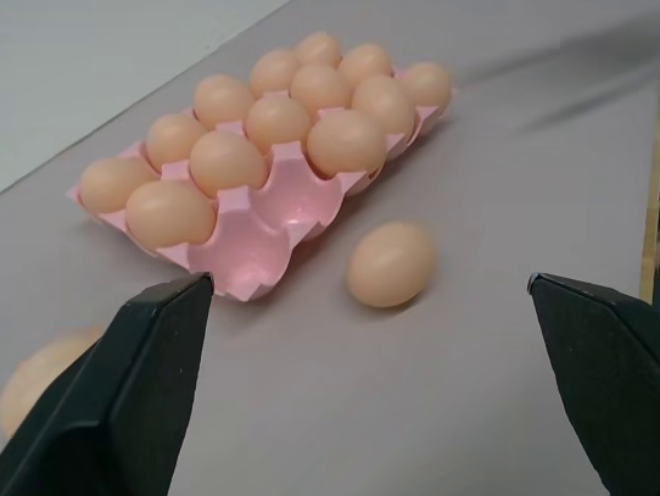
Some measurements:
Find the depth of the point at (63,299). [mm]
Approximately 243 mm.
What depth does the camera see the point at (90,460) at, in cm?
5.8 cm or so.
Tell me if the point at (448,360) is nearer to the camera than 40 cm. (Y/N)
Y
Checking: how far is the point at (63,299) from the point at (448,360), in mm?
Somewhere around 193 mm.
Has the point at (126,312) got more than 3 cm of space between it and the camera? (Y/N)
Y
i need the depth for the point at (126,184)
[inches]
Estimated at 9.8 in.
